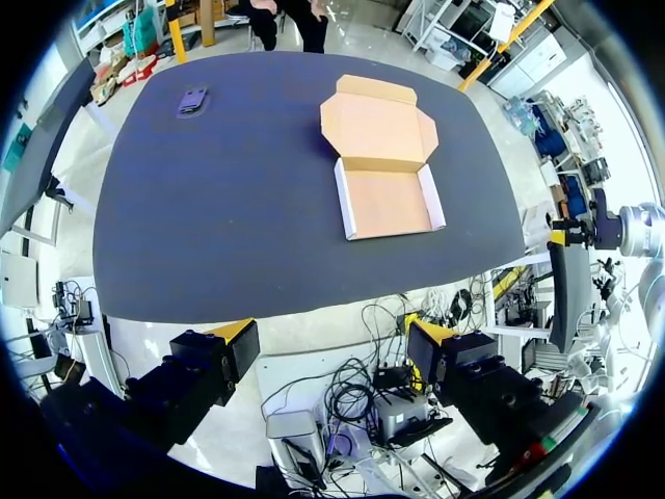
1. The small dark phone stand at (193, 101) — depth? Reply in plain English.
The camera is 0.339 m from the small dark phone stand at (193, 101).
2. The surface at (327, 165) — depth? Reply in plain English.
The camera is 0.399 m from the surface at (327, 165).
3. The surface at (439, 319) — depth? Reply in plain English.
The camera is 1.210 m from the surface at (439, 319).
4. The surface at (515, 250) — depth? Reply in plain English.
The camera is 0.510 m from the surface at (515, 250).
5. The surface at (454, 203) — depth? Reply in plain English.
The camera is 0.462 m from the surface at (454, 203).
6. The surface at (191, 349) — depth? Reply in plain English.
The camera is 0.069 m from the surface at (191, 349).
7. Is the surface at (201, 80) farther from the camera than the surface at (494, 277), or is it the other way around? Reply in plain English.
The surface at (494, 277) is farther.
